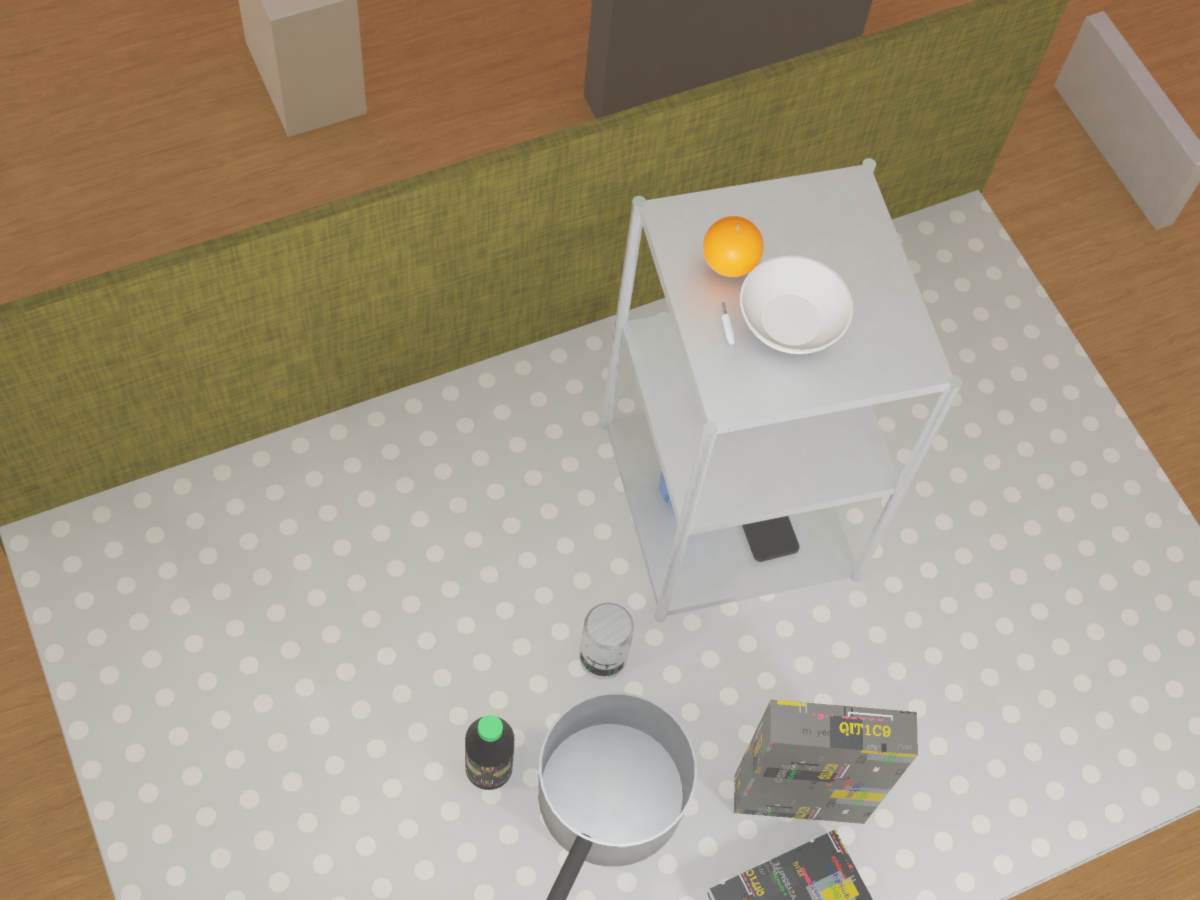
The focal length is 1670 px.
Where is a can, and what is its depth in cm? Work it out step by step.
Position in the image: (606, 640)
Endpoints: (582, 636), (629, 645)
Apparent size = √((629 - 582)² + (645 - 636)²) = 48 px
Physical size ≈ 6.3 cm
Depth = focal length · physical size / apparent size = 1670 · 6.3 / 48 = 219.2 cm
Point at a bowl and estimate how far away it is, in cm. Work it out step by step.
Position in the image: (796, 304)
Endpoints: (740, 305), (852, 305)
Apparent size = 852 - 740 = 112 px
Physical size ≈ 12.7 cm
Depth = focal length · physical size / apparent size = 1670 · 12.7 / 112 = 189.4 cm
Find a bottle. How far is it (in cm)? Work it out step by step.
Position in the image: (489, 752)
Endpoints: (465, 752), (513, 752)
Apparent size = 513 - 465 = 48 px
Physical size ≈ 6.0 cm
Depth = focal length · physical size / apparent size = 1670 · 6.0 / 48 = 208.8 cm
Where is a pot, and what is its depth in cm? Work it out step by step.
Position in the image: (613, 782)
Endpoints: (610, 692), (624, 865)
Apparent size = √((624 - 610)² + (865 - 692)²) = 174 px
Physical size ≈ 21.9 cm
Depth = focal length · physical size / apparent size = 1670 · 21.9 / 174 = 210.2 cm
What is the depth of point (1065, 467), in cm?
248.5
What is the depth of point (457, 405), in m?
2.463
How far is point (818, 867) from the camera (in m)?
2.153
